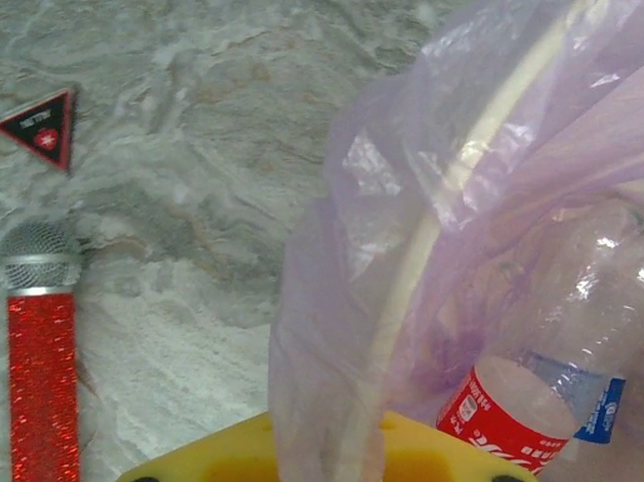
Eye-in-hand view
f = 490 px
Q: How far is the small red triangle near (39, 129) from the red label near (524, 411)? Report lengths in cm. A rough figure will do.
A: Roughly 35 cm.
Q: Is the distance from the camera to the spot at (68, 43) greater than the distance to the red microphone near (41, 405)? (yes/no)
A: Yes.
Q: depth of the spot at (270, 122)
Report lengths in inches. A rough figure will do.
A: It's 14 in away.
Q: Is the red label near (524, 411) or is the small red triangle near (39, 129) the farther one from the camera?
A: I think the small red triangle.
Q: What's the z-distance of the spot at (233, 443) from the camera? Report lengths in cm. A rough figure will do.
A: 7 cm.
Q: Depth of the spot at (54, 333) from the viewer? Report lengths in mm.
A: Its depth is about 307 mm.
